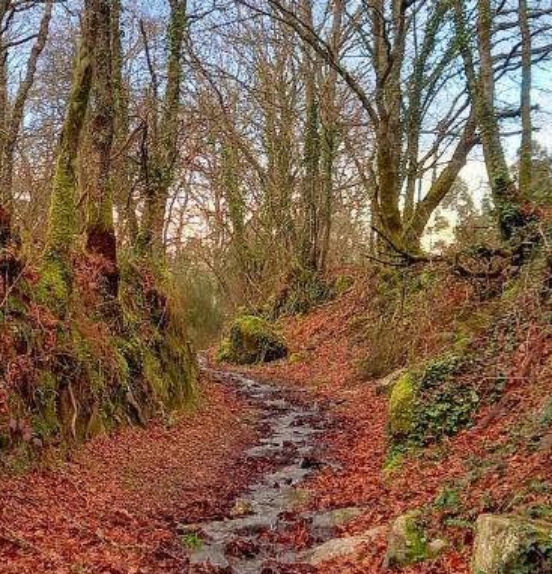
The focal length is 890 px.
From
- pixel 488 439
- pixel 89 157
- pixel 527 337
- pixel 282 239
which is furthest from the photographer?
pixel 282 239

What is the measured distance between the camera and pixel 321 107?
24.9 meters

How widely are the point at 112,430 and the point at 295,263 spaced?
17.4 m

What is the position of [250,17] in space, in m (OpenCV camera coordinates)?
(-0.76, -7.90, 25.42)

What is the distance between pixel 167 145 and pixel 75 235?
23.7 feet

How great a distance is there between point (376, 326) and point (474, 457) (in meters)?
9.60

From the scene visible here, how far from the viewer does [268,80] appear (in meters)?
28.7

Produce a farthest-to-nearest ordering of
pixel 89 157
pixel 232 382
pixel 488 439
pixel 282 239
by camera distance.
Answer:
pixel 282 239 → pixel 232 382 → pixel 89 157 → pixel 488 439

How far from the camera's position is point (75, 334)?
33.1 ft

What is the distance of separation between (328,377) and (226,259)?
1821cm

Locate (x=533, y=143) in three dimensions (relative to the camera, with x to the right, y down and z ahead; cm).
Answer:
(497, -283, 1757)

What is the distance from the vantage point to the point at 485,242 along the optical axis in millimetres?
13194

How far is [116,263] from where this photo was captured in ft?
41.1

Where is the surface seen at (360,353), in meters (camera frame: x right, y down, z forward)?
(1.61, 1.27, 17.81)

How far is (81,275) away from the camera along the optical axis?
38.0ft

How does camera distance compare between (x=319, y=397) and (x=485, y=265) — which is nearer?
(x=485, y=265)

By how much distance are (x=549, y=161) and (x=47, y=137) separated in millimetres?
15404

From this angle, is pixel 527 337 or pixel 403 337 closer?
pixel 527 337

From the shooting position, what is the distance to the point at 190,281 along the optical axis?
32410 mm

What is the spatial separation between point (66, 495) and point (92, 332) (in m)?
3.07

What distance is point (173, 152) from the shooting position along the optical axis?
61.0 ft

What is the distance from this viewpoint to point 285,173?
1144 inches

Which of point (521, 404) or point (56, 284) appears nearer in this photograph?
point (521, 404)
